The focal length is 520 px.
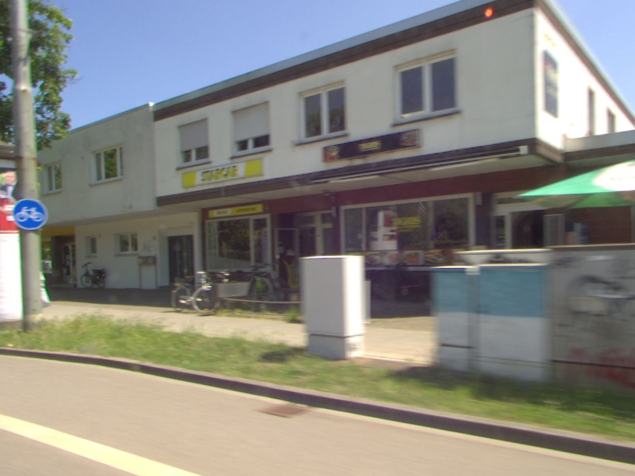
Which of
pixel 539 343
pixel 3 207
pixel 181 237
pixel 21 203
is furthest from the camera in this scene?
pixel 181 237

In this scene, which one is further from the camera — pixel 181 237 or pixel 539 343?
pixel 181 237

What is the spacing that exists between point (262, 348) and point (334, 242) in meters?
9.12

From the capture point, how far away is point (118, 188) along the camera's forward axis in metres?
21.5

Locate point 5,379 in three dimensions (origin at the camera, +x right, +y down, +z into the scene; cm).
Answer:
(-429, 189, 738)

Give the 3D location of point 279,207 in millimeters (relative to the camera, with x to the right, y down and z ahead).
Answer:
(-1327, -1030, 18678)

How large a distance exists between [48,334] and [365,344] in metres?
6.42

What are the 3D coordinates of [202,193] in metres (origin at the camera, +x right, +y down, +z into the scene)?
(-3.92, -1.46, 18.28)

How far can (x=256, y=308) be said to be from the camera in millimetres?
13839

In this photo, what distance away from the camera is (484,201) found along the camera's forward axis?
13.8 metres

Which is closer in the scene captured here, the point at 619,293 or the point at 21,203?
the point at 619,293

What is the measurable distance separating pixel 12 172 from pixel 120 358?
6491 millimetres

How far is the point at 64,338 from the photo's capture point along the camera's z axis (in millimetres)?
9967

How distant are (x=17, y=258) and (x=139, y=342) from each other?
206 inches

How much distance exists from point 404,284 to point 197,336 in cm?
665

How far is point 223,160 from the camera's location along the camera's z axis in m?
17.6

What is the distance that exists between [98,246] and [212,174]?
1139cm

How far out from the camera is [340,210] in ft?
55.4

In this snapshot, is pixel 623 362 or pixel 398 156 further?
pixel 398 156

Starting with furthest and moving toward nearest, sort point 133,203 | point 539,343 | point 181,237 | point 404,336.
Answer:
point 181,237
point 133,203
point 404,336
point 539,343

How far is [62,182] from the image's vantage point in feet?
79.9

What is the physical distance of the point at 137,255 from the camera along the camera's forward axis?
79.4ft

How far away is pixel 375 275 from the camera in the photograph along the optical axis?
51.9ft
